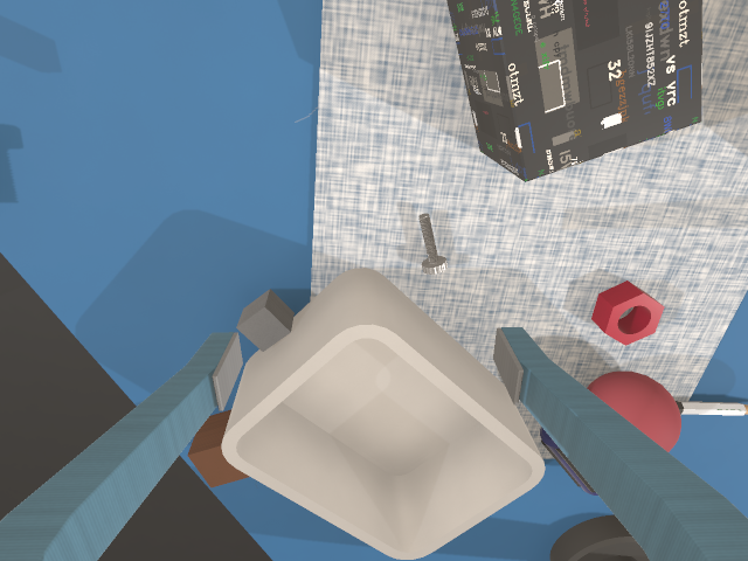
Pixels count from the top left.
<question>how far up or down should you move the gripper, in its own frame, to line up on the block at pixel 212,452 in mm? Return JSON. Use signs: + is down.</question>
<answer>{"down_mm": 136}</answer>
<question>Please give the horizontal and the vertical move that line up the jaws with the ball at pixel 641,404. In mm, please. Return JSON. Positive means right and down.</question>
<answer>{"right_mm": 162, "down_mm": 100}</answer>
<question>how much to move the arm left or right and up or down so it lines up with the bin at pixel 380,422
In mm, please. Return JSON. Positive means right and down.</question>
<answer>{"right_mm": 9, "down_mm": 142}</answer>
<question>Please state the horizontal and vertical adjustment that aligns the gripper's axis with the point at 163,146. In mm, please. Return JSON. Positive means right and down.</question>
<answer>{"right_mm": -102, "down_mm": -44}</answer>
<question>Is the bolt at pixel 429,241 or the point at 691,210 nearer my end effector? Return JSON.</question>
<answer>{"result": "bolt at pixel 429,241"}</answer>
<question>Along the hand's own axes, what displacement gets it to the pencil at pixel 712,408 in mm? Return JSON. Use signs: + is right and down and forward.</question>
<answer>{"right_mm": 246, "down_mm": 140, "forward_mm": 128}</answer>
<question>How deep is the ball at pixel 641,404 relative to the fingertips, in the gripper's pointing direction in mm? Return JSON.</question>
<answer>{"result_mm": 87}</answer>
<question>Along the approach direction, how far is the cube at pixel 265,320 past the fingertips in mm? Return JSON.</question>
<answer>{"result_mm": 99}</answer>
